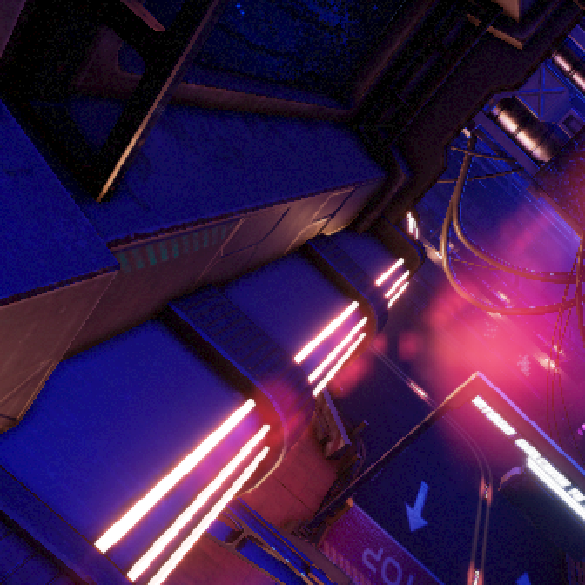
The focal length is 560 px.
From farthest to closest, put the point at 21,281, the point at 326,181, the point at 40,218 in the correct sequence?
the point at 326,181 > the point at 40,218 > the point at 21,281

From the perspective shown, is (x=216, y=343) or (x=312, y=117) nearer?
(x=216, y=343)

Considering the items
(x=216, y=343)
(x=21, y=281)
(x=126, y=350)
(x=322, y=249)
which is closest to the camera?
(x=21, y=281)

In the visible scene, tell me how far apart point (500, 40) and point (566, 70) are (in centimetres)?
674

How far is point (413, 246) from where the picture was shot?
19.4 ft

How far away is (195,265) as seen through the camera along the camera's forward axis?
108 inches

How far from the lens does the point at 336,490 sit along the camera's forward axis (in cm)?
1724

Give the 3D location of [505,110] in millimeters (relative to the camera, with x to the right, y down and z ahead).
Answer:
(4401, -3715, 11197)

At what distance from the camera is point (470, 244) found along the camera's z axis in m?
12.3

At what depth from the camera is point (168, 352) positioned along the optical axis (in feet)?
8.96

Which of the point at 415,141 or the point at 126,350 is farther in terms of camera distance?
the point at 415,141

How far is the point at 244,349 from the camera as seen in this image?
9.59 ft

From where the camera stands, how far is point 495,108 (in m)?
11.3

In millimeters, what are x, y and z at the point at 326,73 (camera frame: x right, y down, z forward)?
(292, -1624, 4376)

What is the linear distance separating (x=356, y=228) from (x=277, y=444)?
3.29m

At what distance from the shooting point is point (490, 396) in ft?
36.6

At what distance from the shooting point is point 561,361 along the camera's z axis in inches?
1295

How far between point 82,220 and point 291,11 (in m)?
2.18

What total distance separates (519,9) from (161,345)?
369 cm

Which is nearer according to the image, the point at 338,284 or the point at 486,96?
the point at 338,284

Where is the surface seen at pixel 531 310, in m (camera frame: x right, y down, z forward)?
(5.61, 0.41, 12.28)

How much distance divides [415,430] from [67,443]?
10.9 m

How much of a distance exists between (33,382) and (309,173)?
7.42ft
